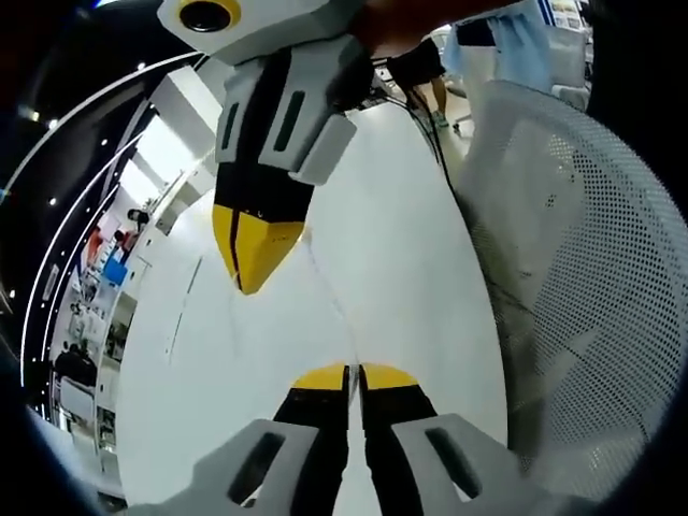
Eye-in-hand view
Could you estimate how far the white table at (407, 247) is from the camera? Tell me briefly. The white table at (407, 247) lies at roughly 10.1 in from the camera.
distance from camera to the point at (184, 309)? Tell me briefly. The depth of the point at (184, 309) is 16.1 in.
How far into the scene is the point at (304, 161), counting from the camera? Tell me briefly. The point at (304, 161) has a depth from the camera of 3.2 in.
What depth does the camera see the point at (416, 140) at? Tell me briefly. The distance from the camera to the point at (416, 140) is 15.0 in.
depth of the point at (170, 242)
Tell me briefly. The point at (170, 242) appears at a camera distance of 31.4 in.
